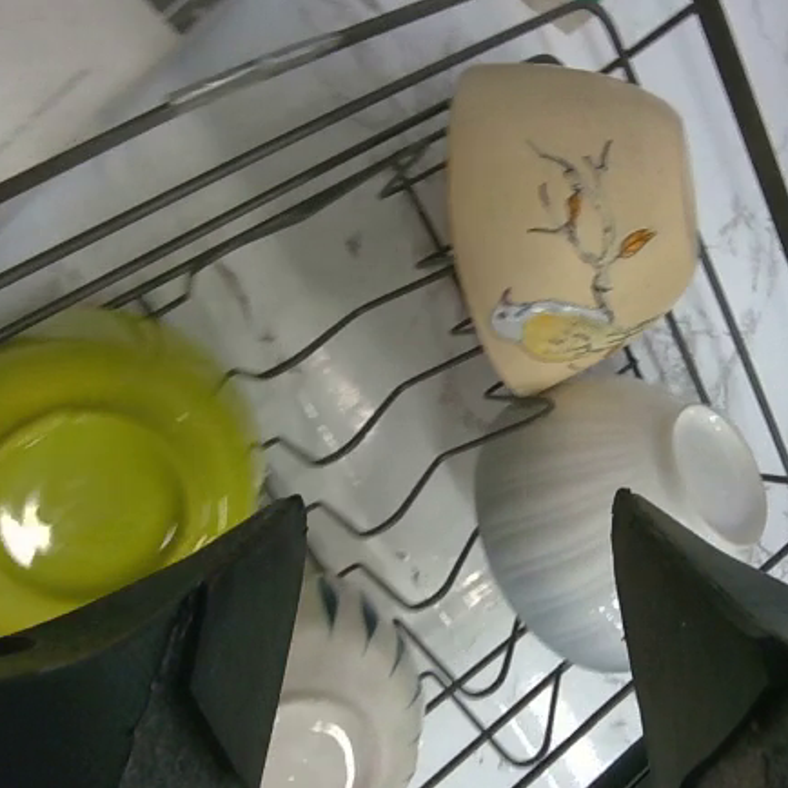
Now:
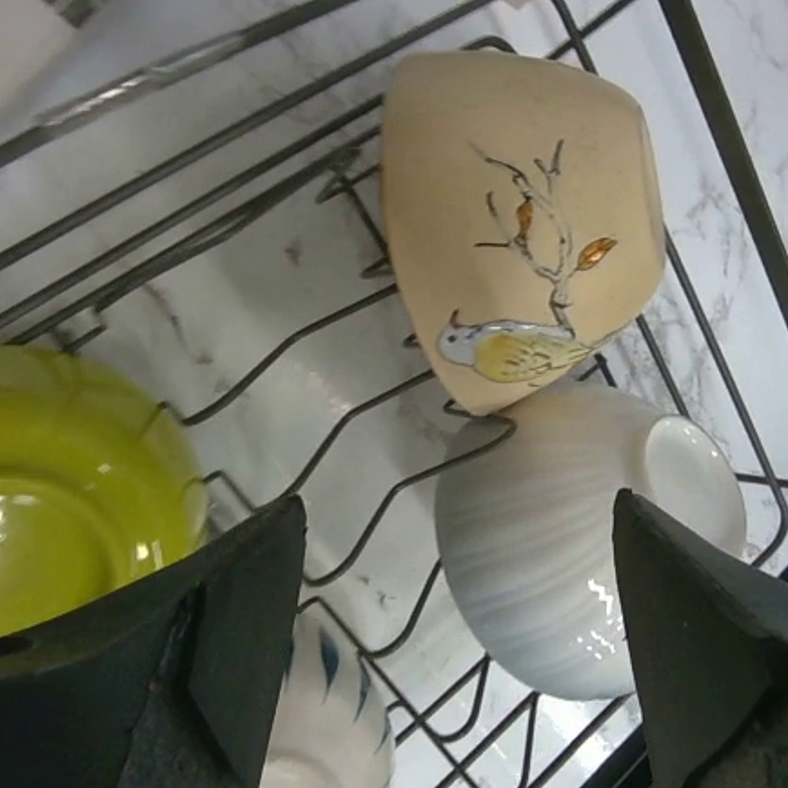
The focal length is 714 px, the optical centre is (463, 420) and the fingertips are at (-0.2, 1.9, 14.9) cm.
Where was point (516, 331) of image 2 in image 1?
[560, 311]
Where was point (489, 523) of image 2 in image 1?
[524, 493]
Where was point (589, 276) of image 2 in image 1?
[628, 264]
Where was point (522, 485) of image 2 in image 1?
[556, 459]
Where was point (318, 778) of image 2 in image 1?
[356, 719]
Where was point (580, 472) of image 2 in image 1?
[610, 449]
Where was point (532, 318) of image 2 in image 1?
[576, 300]
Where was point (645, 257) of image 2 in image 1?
[680, 252]
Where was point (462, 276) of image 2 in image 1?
[514, 258]
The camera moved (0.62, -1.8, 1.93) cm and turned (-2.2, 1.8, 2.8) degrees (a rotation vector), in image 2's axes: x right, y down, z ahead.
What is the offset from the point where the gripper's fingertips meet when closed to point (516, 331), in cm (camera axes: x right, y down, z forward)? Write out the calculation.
Same point in image 1: (560, 311)
Lens distortion: small
With the camera's turn undone = (560, 311) rotated by (2.2, -1.8, -2.8) degrees = (532, 279)
Shift in y = 279 - 331 = -52 px
Pixels from centre = 279 - 420 = -141 px
Depth = (focal length * move down - pixels from centre * move ahead) / shift = (714 * (-1.8) - (-141) * 1.93) / (-52) = (-1285.2 - (-272.13)) / (-52) = -1013.07 / (-52) = 19.5 cm
Right of the camera = (x - centre x) * depth / focal length = (516 - 463) * 19.5 / 714 = 1.4 cm
Down from the camera = (y - centre y) * depth / focal length = (331 - 420) * 19.5 / 714 = -2.4 cm
From the fingertips = (right, down, depth) - fingertips = (1.4, -2.4, 19.5) - (-0.2, 1.9, 14.9) = (1.6, -4.3, 4.6) cm
Would the fingertips close on that exact spot? no
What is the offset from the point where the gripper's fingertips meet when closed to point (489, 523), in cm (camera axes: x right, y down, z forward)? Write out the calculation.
Same point in image 1: (524, 493)
Lens distortion: small
With the camera's turn undone = (524, 493) rotated by (2.2, -1.8, -2.8) degrees = (504, 463)
Shift in y = 463 - 523 = -60 px
Pixels from centre = 463 - 420 = 43 px
Depth = (focal length * move down - pixels from centre * move ahead) / shift = (714 * (-1.8) - 43 * 1.93) / (-60) = (-1285.2 - 82.99) / (-60) = -1368.19 / (-60) = 22.8 cm
Right of the camera = (x - centre x) * depth / focal length = (489 - 463) * 22.8 / 714 = 0.8 cm
Down from the camera = (y - centre y) * depth / focal length = (523 - 420) * 22.8 / 714 = 3.3 cm
From the fingertips = (right, down, depth) - fingertips = (0.8, 3.3, 22.8) - (-0.2, 1.9, 14.9) = (1.0, 1.4, 7.9) cm
Would the fingertips close on that exact spot? no
